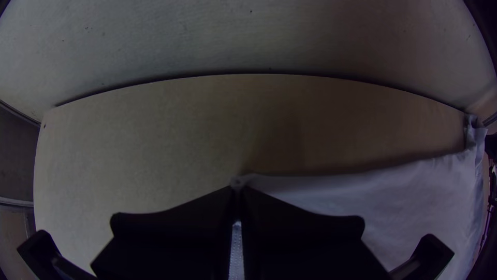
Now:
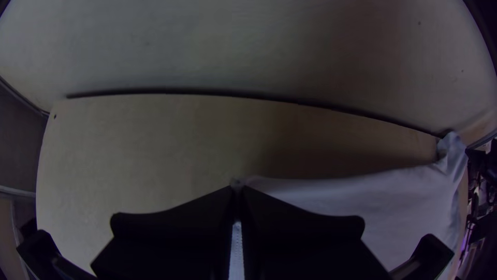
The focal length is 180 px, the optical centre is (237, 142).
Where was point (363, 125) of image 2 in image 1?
[373, 94]
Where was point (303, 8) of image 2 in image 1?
out of view
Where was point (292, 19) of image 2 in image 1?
out of view
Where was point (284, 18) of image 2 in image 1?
out of view
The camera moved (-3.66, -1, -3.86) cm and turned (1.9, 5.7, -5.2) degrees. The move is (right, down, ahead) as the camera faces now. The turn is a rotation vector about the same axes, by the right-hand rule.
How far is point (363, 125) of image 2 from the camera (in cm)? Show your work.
Same point in image 1: (373, 94)
Lens distortion: too large to triangulate
Depth by eye ~ 19.5 cm
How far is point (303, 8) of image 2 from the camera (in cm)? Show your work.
Same point in image 1: out of view, so can't triangulate
Depth by eye ~ 9.5 cm
